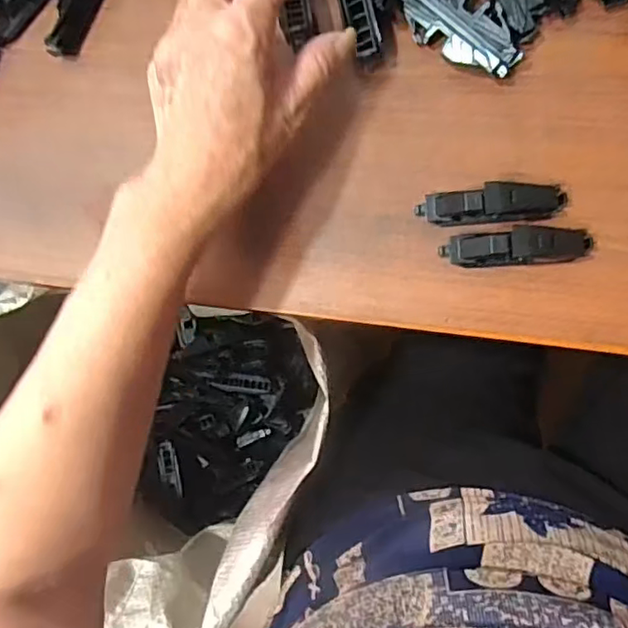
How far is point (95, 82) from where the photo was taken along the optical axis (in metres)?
0.401

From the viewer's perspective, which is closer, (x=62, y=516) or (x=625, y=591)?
(x=62, y=516)

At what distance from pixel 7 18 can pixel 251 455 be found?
47.2 centimetres

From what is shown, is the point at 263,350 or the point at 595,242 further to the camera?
the point at 263,350

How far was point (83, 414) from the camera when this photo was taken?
0.281 meters

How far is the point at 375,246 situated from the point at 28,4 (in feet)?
0.915

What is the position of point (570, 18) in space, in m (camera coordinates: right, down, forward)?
(0.151, -0.174, 0.349)

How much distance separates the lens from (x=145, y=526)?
61.8 cm

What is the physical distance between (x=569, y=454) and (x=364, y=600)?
243 millimetres

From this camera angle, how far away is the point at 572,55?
34.8cm

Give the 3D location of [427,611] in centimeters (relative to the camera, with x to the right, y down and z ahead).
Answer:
(5.7, 15.0, 30.3)

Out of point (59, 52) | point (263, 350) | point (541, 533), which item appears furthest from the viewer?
point (263, 350)

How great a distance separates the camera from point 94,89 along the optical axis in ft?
1.312

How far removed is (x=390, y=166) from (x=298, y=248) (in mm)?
74

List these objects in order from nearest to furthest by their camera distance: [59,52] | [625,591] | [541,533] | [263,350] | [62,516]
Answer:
[62,516]
[625,591]
[541,533]
[59,52]
[263,350]

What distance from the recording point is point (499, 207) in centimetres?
32.8

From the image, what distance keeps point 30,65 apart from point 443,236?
29.4cm

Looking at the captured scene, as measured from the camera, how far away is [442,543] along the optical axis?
36.4 centimetres

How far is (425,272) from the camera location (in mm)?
352

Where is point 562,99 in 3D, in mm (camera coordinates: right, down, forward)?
(145, -125, 346)

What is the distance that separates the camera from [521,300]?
1.114 ft

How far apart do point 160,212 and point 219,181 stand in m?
0.032

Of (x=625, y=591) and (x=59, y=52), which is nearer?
(x=625, y=591)
